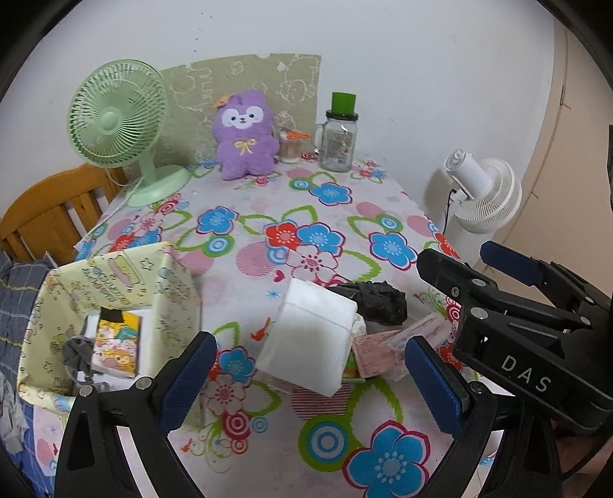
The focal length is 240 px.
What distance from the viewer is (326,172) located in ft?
1.675

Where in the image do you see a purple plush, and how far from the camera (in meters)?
(245, 135), 0.425 meters

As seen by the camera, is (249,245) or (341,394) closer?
(341,394)

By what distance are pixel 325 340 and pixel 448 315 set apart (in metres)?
0.191

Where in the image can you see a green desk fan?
(115, 122)

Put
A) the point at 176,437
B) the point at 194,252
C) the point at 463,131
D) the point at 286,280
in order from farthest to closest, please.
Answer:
the point at 463,131 → the point at 194,252 → the point at 286,280 → the point at 176,437

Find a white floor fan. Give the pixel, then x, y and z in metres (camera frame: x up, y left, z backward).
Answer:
(482, 195), at (0.228, -0.549, -0.570)

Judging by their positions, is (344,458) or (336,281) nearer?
(344,458)

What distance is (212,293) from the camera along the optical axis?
10.73 inches

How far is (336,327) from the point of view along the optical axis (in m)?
0.188

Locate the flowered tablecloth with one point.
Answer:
(298,237)

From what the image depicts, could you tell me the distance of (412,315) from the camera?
0.266m

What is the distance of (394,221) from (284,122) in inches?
15.37

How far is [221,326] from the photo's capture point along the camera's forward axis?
0.801 ft

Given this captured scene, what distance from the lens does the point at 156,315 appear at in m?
0.140

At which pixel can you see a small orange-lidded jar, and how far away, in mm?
(290, 143), 497 mm

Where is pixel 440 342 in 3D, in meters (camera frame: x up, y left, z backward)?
(-0.079, -0.139, -0.213)

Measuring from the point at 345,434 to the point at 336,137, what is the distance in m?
0.519

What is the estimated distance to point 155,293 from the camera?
0.151 metres

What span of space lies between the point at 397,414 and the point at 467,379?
99mm

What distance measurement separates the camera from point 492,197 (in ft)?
1.763

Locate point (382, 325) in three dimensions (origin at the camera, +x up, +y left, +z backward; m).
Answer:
(-0.066, -0.084, -0.255)

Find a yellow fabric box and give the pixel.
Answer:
[95,290]
